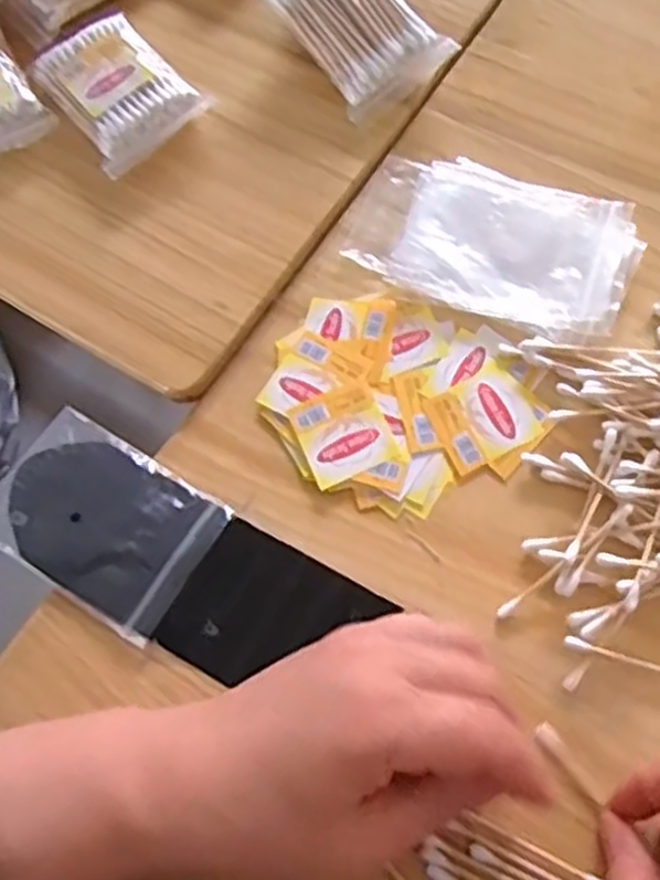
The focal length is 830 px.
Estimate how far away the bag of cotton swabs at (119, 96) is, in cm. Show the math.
Opposite edges: (75, 33), (163, 145)
Physical size: about 7.4 cm
Size in the image = sqrt((163 - 75)^2 + (145 - 33)^2) = 142 px
Distance from the camera = focal length * physical size / size in the image = 830 * 7.4 / 142 = 43.3 cm
